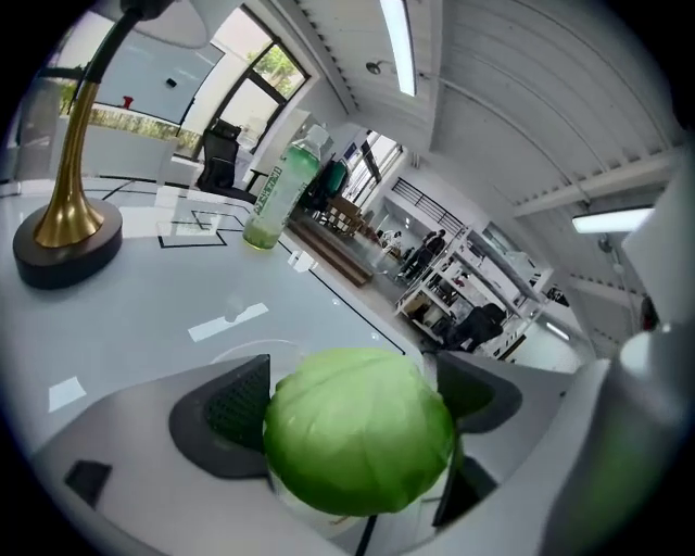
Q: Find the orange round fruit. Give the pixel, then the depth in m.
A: Not in the image
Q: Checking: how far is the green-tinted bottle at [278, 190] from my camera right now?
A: 0.21 m
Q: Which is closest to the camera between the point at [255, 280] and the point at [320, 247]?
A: The point at [255, 280]
